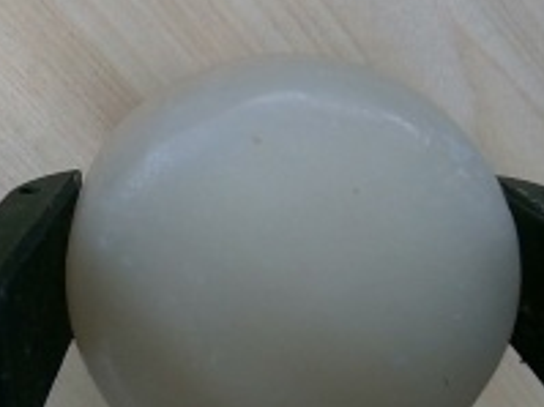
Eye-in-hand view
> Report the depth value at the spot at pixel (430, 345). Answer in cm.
8.4
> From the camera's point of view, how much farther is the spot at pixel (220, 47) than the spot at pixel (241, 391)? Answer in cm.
5.9
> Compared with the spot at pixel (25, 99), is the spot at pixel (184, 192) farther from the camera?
No.
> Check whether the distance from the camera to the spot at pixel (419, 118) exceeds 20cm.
No.
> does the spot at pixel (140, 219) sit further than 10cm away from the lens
No.
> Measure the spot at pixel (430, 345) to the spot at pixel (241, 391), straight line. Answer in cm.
2.7
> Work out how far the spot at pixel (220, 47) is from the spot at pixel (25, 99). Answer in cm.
4.9
